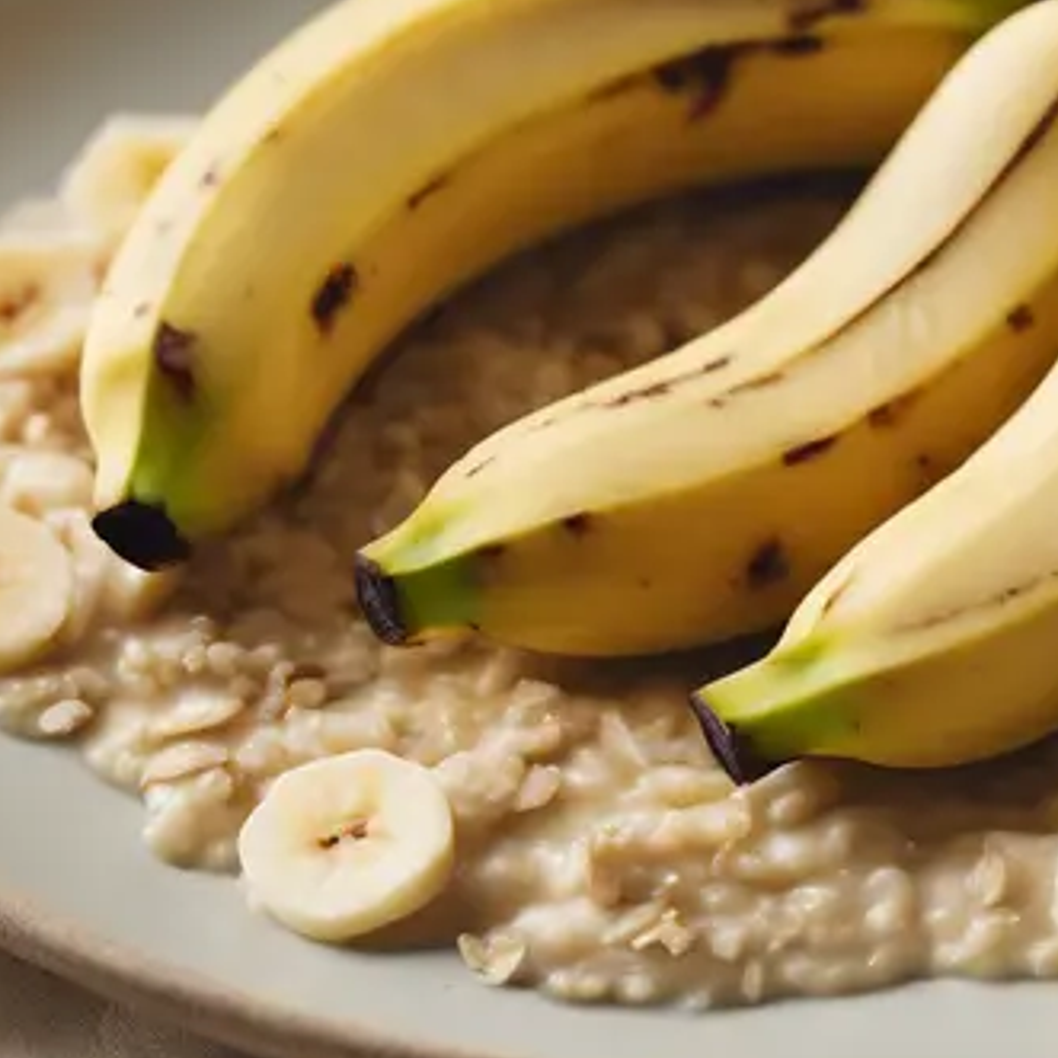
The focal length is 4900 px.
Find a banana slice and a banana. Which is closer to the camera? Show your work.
Banana slice: at (346, 845), depth ≈ 63.6 cm
Banana: at (513, 145), depth ≈ 70.9 cm
Comparison: 63.6 < 70.9
Closer: banana slice
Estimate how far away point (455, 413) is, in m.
0.70
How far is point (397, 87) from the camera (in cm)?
70.3
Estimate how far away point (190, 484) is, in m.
0.67
